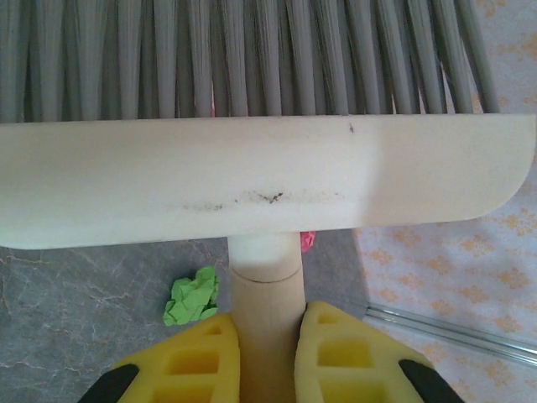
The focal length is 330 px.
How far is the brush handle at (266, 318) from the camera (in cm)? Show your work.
Real size ≈ 1.7 cm
Edge pixels: (234, 320), (301, 316)
Apparent size = sqrt((301 - 234)^2 + (320 - 316)^2) = 67 px
Distance from the camera = focal length * real size / apparent size = 330 * 1.7 / 67 = 8.4 cm
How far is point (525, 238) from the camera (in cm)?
55.5
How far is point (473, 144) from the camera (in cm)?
8.6
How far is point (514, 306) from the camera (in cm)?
65.7
